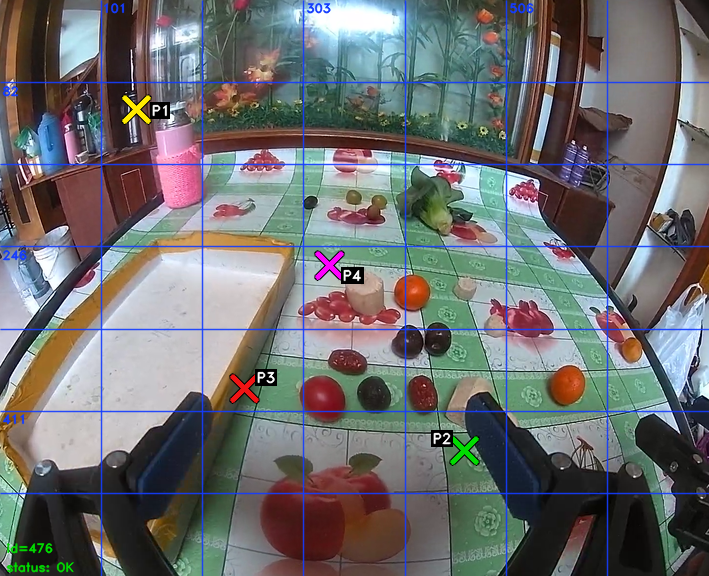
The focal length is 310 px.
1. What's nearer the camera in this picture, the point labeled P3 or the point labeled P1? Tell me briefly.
The point labeled P3 is the nearer one.
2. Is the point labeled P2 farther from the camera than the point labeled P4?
no
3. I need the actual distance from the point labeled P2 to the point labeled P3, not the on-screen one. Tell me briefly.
Roughly 6.6 in in a straight line.
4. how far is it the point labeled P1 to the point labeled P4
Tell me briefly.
Roughly 59.3 in in a straight line.
